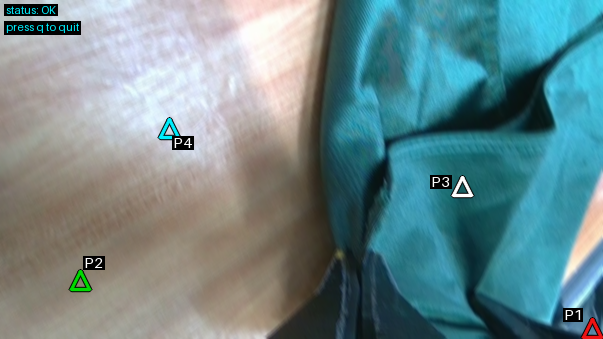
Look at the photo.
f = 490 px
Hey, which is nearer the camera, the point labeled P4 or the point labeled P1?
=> point labeled P4
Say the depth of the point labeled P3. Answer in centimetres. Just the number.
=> 19.3
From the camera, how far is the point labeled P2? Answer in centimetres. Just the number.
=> 12.0
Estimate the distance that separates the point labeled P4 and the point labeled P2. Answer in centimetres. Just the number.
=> 4.1
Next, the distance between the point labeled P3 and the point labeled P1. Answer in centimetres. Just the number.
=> 31.1
